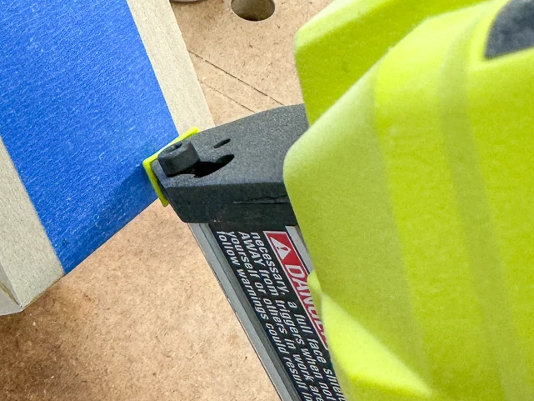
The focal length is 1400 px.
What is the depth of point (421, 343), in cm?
31.9
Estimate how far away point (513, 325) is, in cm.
30.7
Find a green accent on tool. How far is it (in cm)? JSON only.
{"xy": [155, 155], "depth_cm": 46.8}
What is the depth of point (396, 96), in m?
0.314
